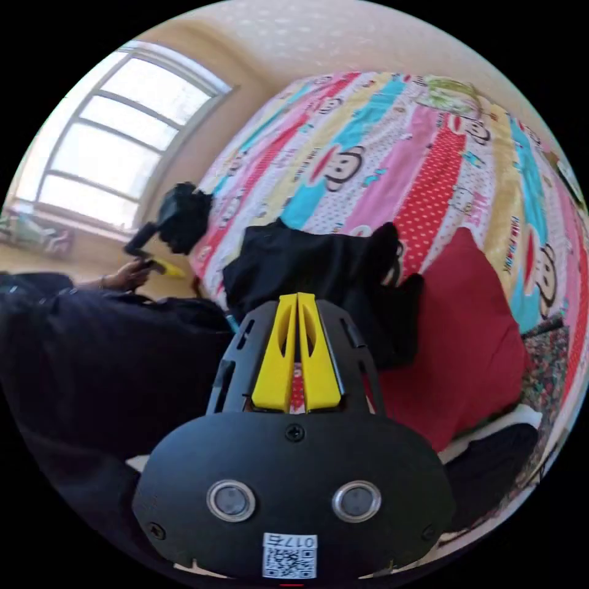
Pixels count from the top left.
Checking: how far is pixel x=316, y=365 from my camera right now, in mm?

72 millimetres.

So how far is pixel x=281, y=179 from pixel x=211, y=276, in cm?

42.6 centimetres.

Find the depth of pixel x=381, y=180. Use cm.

31.7 centimetres.

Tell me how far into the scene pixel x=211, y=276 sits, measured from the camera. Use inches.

23.7 inches.

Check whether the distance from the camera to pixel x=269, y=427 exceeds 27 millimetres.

Yes.

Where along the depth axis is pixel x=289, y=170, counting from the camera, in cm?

47.5 centimetres.

